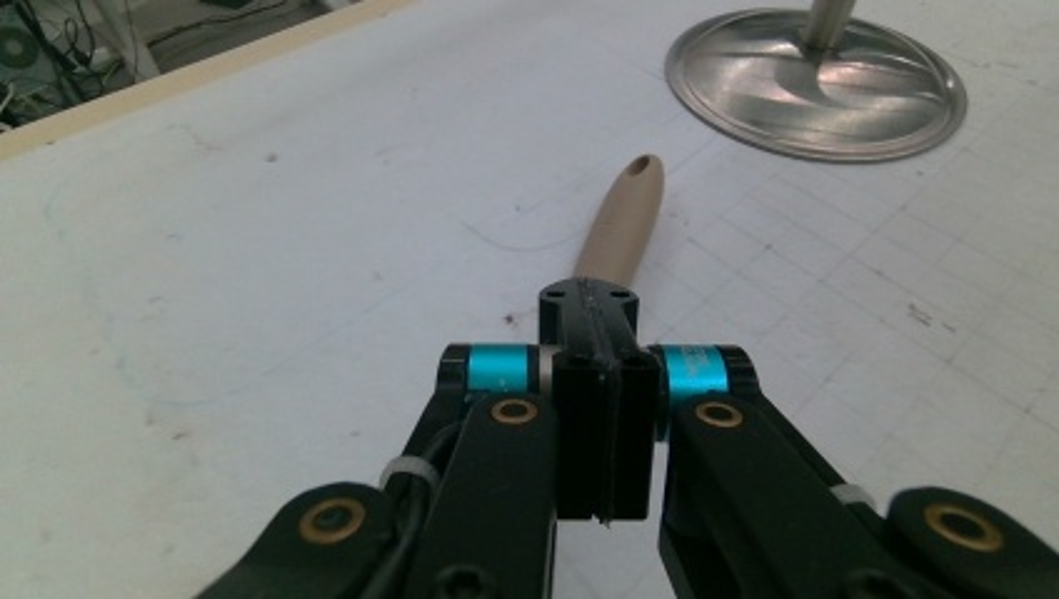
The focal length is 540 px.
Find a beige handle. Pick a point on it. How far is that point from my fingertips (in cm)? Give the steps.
Where the fingertips would meet: pixel (576, 335), depth ≈ 11.4 cm
Beige handle: pixel (613, 253), depth ≈ 20.0 cm
Ahead = object depth - fingertip depth = 20.0 - 11.4 = 8.6 cm
Right of the fingertips ≈ 2.1 cm
Down from the fingertips ≈ -2.4 cm
Distance = sqrt(ahead^2 + right^2 + down^2) = sqrt(8.6^2 + 2.1^2 + (-2.4)^2) = 9.2 cm
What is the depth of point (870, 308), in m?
0.196
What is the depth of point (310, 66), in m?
0.316
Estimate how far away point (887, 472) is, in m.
0.159
